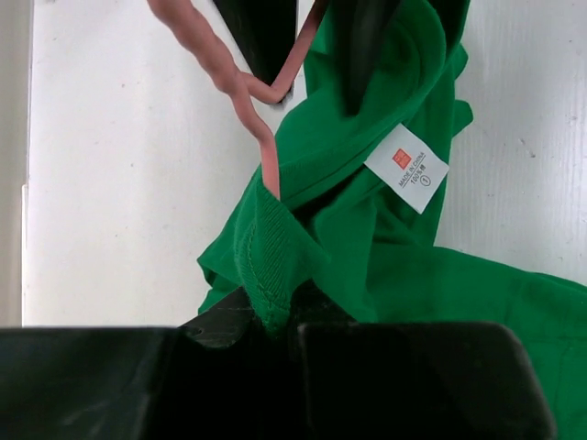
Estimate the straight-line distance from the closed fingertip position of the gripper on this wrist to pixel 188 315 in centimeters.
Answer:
23.1

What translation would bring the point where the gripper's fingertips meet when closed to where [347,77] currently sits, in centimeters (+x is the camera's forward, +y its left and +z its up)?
(-3.3, -2.2, 6.4)

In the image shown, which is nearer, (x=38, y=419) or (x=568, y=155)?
(x=38, y=419)

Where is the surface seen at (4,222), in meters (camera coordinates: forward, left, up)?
(0.442, 0.363, 0.004)

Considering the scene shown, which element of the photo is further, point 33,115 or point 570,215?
point 33,115

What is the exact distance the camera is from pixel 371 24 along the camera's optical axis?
0.10 m

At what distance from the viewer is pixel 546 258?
0.799 ft

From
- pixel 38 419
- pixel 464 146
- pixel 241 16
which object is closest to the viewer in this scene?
pixel 38 419

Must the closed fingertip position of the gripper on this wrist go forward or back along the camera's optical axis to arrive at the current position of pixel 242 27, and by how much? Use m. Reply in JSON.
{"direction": "back", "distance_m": 0.038}

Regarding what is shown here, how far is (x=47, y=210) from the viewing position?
0.42m

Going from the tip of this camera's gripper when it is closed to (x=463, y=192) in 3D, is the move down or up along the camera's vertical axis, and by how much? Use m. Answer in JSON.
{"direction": "up", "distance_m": 0.040}

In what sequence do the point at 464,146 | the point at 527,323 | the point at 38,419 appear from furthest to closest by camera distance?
the point at 464,146 > the point at 527,323 > the point at 38,419

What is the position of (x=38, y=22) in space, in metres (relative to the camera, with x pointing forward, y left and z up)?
(0.426, 0.309, 0.243)

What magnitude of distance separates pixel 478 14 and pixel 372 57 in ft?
0.69

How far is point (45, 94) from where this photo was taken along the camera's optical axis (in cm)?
42.1

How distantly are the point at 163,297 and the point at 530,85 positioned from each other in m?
0.36

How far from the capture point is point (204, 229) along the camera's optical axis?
0.34m

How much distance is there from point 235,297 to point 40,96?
0.47 meters

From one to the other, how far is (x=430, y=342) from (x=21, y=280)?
1.763ft

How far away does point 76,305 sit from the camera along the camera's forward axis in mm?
399

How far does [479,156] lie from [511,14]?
0.10 m

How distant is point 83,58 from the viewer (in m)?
0.40

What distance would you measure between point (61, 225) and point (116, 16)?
23.9 cm

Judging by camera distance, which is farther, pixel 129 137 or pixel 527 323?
pixel 129 137

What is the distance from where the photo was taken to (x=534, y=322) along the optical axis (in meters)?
0.24

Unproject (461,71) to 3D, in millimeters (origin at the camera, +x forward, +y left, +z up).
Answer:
(260, -121, 113)

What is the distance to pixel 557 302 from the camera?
23.2 cm
